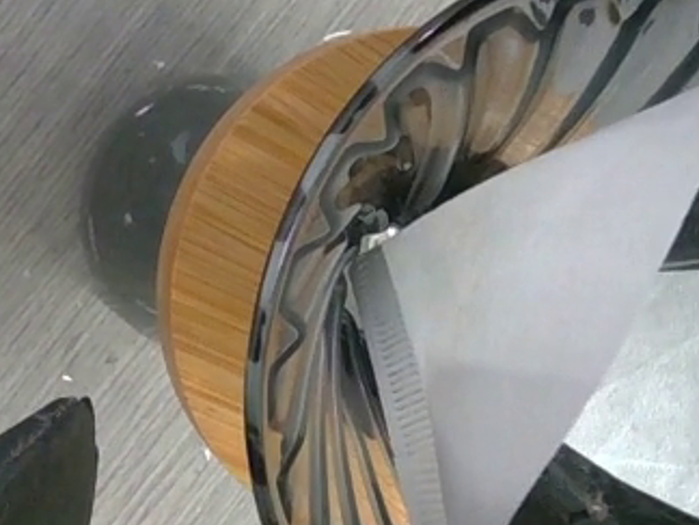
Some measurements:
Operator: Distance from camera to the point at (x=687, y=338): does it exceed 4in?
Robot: yes
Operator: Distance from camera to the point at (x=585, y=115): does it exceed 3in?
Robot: yes
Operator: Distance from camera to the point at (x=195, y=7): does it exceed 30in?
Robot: no
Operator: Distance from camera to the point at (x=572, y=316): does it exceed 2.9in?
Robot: yes
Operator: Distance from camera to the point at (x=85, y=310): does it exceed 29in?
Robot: no
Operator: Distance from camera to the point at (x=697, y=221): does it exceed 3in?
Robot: yes
